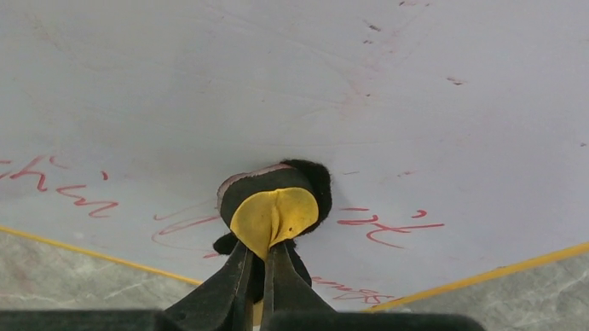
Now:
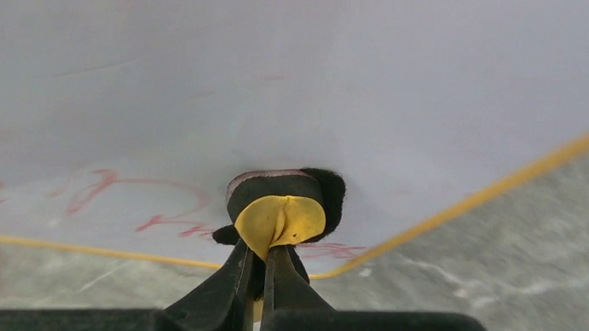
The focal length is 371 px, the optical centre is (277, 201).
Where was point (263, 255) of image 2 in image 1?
on the gripper
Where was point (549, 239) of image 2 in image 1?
[523, 307]
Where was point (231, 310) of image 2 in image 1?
on the gripper
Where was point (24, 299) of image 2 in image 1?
[48, 298]
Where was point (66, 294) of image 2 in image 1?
[91, 299]
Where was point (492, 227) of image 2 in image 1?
[479, 290]
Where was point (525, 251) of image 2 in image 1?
[503, 314]
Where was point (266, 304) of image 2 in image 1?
on the gripper
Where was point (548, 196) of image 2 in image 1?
[526, 270]
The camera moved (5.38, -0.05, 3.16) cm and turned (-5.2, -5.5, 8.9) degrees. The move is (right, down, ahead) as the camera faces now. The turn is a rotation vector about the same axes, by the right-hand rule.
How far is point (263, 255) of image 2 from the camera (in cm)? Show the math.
Match in image 1: it moves with the camera, so can't triangulate
Depth: about 12.3 cm
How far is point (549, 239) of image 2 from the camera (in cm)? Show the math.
Match in image 1: (523, 307)
Lens distortion: small
Corrected for the turn = (523, 307) rotated by (5.2, 5.5, -8.9) degrees = (585, 234)
Shift in x = 585 - 549 = 36 px
Pixels from centre = 585 - 277 = 308 px
Depth = (focal length * move right - pixels from centre * move ahead) / shift = (371 * 5.38 - 308 * 3.16) / 36 = (1995.98 - 973.28) / 36 = 1022.7 / 36 = 28.4 cm
